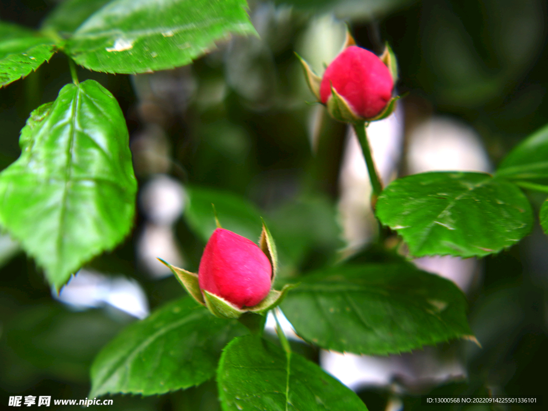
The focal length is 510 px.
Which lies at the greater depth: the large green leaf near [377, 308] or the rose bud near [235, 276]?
I'd go with the large green leaf.

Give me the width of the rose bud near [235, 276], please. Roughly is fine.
Roughly 2 cm.

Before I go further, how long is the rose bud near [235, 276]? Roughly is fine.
Looks like 3 cm.

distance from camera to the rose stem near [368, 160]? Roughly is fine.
Roughly 14 cm.

